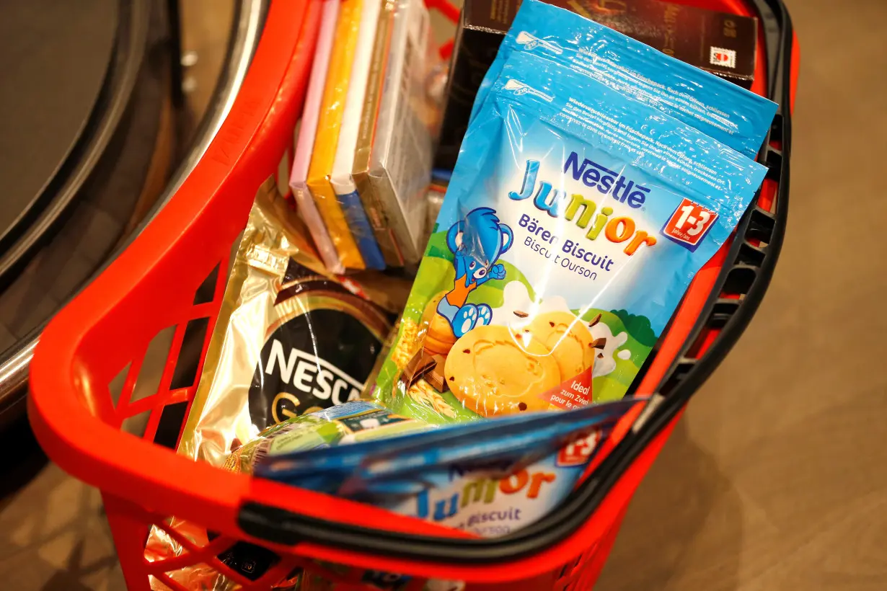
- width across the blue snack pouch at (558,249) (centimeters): 13.6
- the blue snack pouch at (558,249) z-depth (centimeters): 51.5
